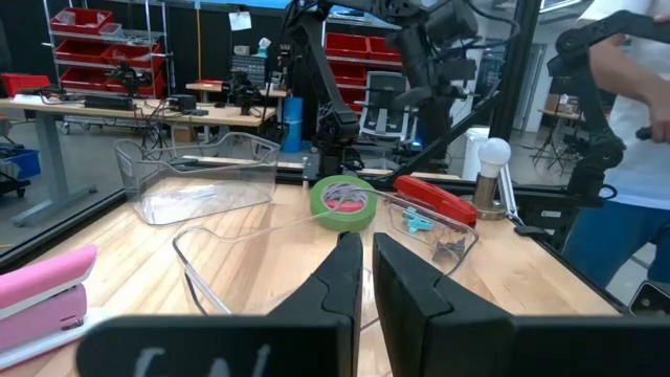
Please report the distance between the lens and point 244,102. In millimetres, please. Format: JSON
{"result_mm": 2111}

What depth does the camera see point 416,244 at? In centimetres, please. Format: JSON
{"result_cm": 53.9}

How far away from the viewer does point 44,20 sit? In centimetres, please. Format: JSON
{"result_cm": 359.0}

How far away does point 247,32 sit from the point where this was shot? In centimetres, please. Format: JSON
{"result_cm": 430.1}

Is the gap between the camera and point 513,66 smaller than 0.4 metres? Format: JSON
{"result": false}

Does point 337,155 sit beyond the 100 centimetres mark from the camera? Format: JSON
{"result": false}

